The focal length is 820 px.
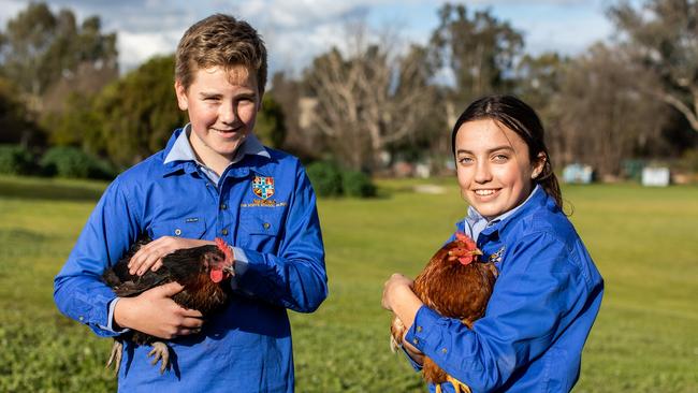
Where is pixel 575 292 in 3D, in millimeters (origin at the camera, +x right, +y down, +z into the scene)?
(708, 301, 2559)

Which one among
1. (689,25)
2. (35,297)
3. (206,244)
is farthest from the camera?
(689,25)

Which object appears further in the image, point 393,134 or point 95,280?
point 393,134

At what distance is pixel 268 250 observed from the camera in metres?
3.09

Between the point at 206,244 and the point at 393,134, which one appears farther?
the point at 393,134

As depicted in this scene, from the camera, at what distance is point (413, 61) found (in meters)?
77.4

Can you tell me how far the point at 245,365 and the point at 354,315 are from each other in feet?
31.0

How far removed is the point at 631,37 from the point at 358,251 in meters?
60.9

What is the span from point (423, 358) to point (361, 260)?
1858 centimetres

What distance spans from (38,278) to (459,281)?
493 inches

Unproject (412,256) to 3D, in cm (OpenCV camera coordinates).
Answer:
(178, 166, 2278)

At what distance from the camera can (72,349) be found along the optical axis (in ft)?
24.1

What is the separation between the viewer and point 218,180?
306 cm

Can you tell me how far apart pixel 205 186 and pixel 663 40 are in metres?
76.7

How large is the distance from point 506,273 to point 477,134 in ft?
1.64

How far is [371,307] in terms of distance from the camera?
13.0m

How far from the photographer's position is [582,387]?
7805 mm

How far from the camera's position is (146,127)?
4562cm

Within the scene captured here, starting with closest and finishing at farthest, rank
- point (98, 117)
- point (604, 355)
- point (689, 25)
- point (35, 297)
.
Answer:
point (604, 355), point (35, 297), point (98, 117), point (689, 25)

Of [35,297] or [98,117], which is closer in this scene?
[35,297]

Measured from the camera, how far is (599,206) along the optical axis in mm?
40031

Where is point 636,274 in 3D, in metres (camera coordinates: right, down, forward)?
(7.54, 2.04, 21.45)

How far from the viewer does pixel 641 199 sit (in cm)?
4575
